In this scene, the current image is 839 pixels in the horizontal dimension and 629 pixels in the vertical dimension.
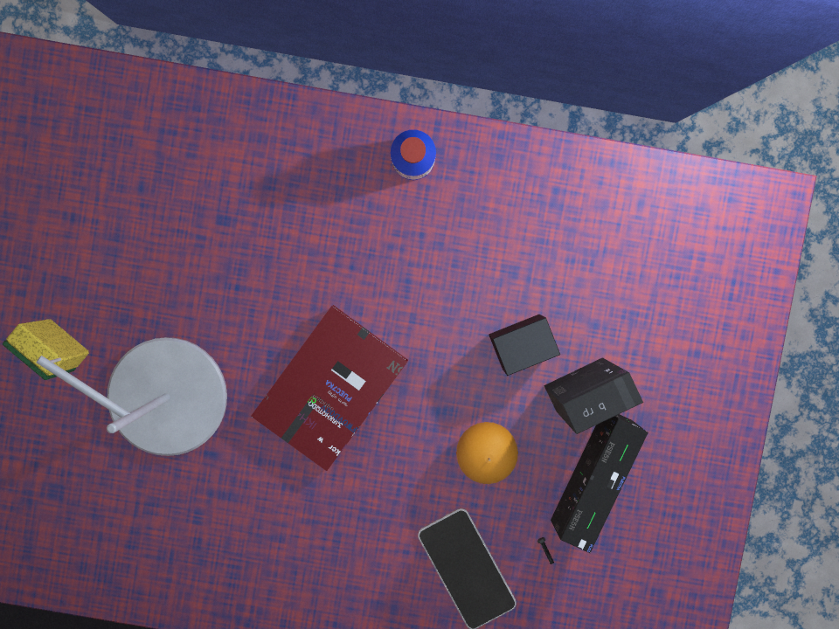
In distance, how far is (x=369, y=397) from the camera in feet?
4.401

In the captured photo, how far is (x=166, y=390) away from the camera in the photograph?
1353 millimetres

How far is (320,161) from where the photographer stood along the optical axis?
4.431ft

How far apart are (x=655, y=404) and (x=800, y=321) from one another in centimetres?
106.3

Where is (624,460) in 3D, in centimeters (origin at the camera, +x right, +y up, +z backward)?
(25.1, -17.9, -127.6)

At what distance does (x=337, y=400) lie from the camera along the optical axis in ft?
4.401

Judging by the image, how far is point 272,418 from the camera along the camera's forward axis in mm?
1343

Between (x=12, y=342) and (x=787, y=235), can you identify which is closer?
(x=12, y=342)

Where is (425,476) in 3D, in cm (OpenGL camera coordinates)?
(0.7, -21.4, -137.5)

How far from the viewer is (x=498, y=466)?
1.303 m

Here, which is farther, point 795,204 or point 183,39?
point 183,39

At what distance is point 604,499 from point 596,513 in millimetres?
20

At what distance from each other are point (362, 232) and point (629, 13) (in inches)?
19.04

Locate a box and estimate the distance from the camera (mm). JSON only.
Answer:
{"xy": [592, 394], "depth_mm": 1194}

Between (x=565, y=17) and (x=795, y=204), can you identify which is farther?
(x=565, y=17)

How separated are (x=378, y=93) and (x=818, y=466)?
1270 mm

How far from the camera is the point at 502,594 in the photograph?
1.376 metres

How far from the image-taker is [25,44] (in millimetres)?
1341
